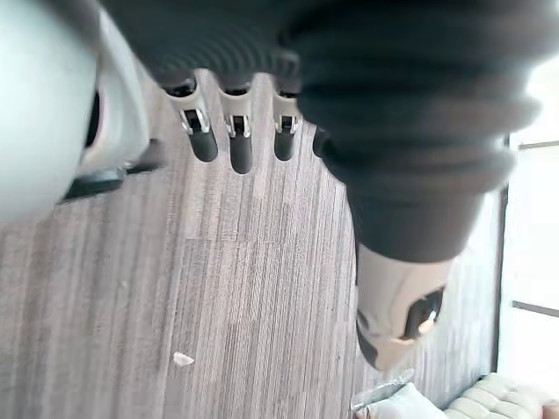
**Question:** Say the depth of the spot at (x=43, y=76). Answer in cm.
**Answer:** 7.9 cm.

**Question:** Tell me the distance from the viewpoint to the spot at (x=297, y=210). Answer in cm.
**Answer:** I'd estimate 84.4 cm.

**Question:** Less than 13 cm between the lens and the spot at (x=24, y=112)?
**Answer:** yes

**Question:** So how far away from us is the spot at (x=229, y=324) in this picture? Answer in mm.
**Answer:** Maybe 724 mm.

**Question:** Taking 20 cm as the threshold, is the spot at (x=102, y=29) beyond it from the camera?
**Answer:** no

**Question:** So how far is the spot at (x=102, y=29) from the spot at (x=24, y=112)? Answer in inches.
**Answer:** roughly 1.8 in

